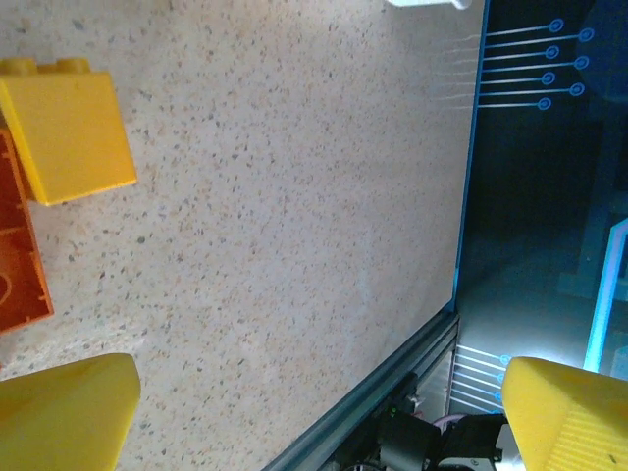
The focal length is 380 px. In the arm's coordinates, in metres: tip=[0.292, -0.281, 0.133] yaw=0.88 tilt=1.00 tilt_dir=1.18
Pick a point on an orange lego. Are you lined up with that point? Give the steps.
Orange lego: at (15, 246)
Where the gripper would land, going straight down: (83, 281)
Offset right in the image ≈ -0.028 m
Offset up in the image ≈ 0.024 m
Image right, in the arm's axes = (cos(yaw), sin(yaw)) = (cos(0.88), sin(0.88)) = (0.637, 0.771)
Image up, in the arm's axes = (-sin(yaw), cos(yaw)) = (-0.771, 0.637)
Move = offset right × image right + offset up × image up = -0.028 × (0.637, 0.771) + 0.024 × (-0.771, 0.637) = (-0.036, -0.006) m
Goal = tip + move = (0.292, -0.281) + (-0.036, -0.006) = (0.256, -0.287) m
Distance to move = √((-0.036)² + (-0.006)²) = 0.036 m
Lined up (within 0.02 m)? 0.036 ≥ 0.02, so no
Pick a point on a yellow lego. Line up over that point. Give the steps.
Yellow lego: at (68, 129)
Where the gripper would land, going straight down: (83, 281)
Offset right in the image ≈ -0.012 m
Offset up in the image ≈ 0.062 m
Image right, in the arm's axes = (cos(yaw), sin(yaw)) = (cos(0.88), sin(0.88)) = (0.637, 0.771)
Image up, in the arm's axes = (-sin(yaw), cos(yaw)) = (-0.771, 0.637)
Move = offset right × image right + offset up × image up = -0.012 × (0.637, 0.771) + 0.062 × (-0.771, 0.637) = (-0.055, 0.030) m
Goal = tip + move = (0.292, -0.281) + (-0.055, 0.030) = (0.237, -0.251) m
Distance to move = √((-0.055)² + 0.030²) = 0.063 m
Already lined up (within 0.02 m)? 0.063 ≥ 0.02, so no
